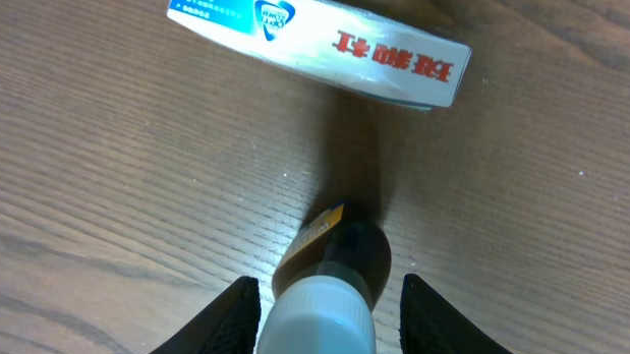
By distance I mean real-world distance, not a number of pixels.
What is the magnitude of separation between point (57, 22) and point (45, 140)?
2.81 inches

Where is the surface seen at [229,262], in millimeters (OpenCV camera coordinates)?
(-52, 52, 201)

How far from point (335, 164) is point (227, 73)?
0.080 m

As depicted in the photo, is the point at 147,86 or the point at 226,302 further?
the point at 147,86

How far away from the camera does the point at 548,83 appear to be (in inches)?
6.66

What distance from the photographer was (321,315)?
0.244 ft

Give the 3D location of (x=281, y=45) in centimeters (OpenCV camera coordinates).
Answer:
(-1.4, -5.4, 13.5)

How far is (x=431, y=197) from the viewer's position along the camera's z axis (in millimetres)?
183

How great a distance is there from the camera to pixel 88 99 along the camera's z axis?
200mm

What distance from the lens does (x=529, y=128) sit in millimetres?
173

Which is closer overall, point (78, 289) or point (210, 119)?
point (210, 119)

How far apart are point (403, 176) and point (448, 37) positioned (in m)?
0.078

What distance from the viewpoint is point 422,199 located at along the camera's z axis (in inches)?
7.22

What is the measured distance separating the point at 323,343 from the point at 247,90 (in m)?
0.150

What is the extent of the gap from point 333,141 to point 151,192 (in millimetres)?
115

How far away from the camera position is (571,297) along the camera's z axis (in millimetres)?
180

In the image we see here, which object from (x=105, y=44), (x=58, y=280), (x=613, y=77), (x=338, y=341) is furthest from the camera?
(x=58, y=280)

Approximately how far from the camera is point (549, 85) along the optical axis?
16.9cm

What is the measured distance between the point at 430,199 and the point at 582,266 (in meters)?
0.091

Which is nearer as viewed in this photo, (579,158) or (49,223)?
(579,158)

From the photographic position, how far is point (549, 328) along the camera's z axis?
183 millimetres

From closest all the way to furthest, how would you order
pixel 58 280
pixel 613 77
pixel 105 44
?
pixel 613 77
pixel 105 44
pixel 58 280

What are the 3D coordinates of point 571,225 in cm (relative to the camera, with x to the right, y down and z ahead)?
(14.0, 2.6, 17.6)
